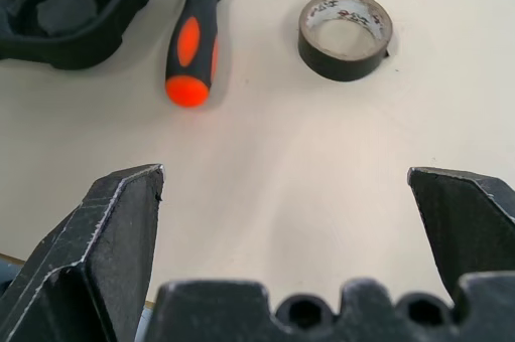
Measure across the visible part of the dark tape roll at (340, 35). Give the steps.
Actual span ≈ 5.2 cm
Endpoints: (300, 34), (390, 38)
Apparent span = √((390 − 300)² + (38 − 34)²) = 90 px
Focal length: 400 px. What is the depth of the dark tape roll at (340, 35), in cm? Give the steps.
Distance = focal length × actual span ÷ apparent span = 400 × 5.2 ÷ 90 = 23.1 cm
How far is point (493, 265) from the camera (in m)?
0.071
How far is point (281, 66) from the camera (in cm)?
23.9
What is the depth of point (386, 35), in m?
0.231
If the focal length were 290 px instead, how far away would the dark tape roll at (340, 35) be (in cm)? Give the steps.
Distance = focal length × actual span ÷ apparent span = 290 × 5.2 ÷ 90 = 16.8 cm
